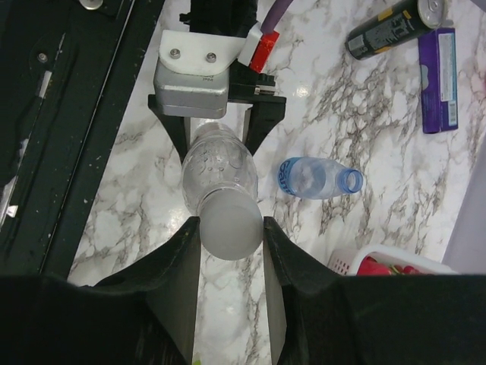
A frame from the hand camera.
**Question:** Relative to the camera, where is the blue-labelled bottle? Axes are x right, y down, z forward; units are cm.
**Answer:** (8.5, -0.8, 41.5)

